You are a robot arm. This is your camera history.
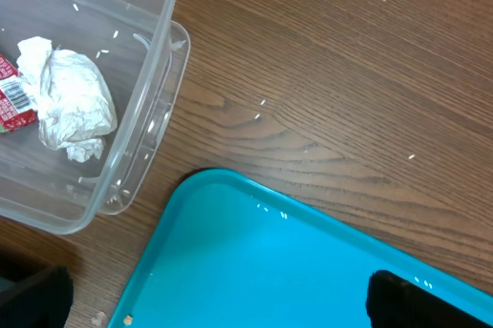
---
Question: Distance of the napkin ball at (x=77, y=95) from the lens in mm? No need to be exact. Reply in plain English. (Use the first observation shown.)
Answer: Measured from the camera, the napkin ball at (x=77, y=95) is 254 mm away.

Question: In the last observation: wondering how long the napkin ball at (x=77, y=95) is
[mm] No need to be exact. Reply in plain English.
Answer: The maximum extent of the napkin ball at (x=77, y=95) is roughly 102 mm.

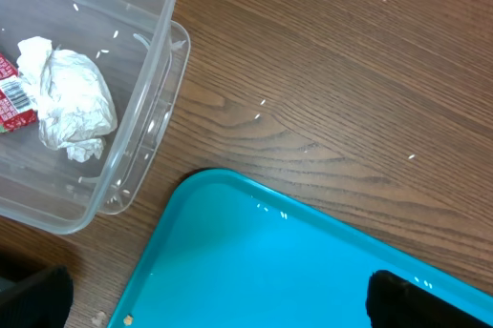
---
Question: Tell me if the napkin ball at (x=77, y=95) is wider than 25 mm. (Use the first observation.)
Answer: Yes.

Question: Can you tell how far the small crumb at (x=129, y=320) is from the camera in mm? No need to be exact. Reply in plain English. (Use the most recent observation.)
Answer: The camera's distance to the small crumb at (x=129, y=320) comes out to 303 mm.

